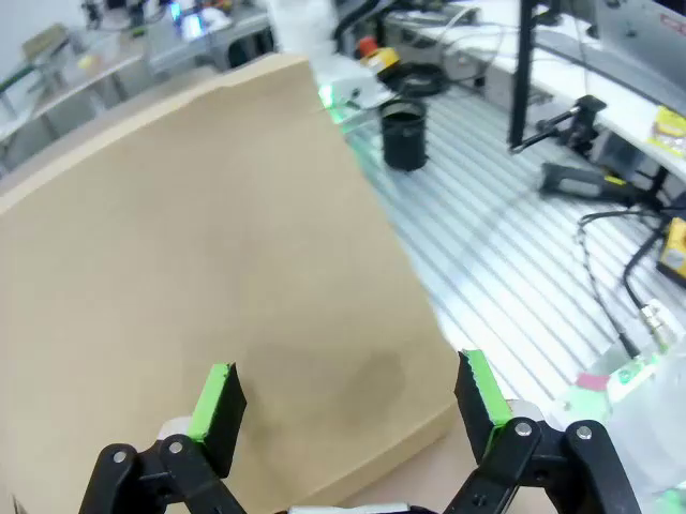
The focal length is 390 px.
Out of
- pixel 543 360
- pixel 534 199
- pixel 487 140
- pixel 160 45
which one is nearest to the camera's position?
pixel 543 360

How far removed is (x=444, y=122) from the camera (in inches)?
28.70

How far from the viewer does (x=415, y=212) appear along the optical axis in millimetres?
578

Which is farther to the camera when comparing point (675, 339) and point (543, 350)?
point (543, 350)

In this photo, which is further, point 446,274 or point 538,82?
point 538,82

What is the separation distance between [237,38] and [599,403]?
2.011 meters

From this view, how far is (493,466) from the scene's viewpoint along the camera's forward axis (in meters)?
0.079

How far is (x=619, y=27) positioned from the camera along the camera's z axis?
58.6 centimetres

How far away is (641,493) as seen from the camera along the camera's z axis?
266 millimetres

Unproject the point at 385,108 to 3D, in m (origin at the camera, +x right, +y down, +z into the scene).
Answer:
(0.074, -0.270, 0.642)

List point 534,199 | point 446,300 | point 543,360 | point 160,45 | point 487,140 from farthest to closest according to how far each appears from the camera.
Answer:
point 160,45 → point 487,140 → point 534,199 → point 446,300 → point 543,360

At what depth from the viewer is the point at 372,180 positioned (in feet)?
2.108

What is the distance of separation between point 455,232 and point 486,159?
0.195 metres

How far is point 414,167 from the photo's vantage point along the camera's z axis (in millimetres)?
653

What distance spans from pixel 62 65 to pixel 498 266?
6.569 feet

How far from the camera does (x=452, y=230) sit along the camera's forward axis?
54.4cm

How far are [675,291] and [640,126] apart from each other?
296mm

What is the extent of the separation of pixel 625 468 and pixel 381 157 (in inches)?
23.94

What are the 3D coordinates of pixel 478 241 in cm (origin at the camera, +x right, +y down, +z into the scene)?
(19.1, -3.0, 52.5)

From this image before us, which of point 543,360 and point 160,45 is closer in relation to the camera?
point 543,360

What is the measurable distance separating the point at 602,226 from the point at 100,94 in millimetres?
1868

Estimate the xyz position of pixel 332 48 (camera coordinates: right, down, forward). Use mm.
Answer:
(-20, -431, 702)

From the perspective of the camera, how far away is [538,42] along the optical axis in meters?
0.737
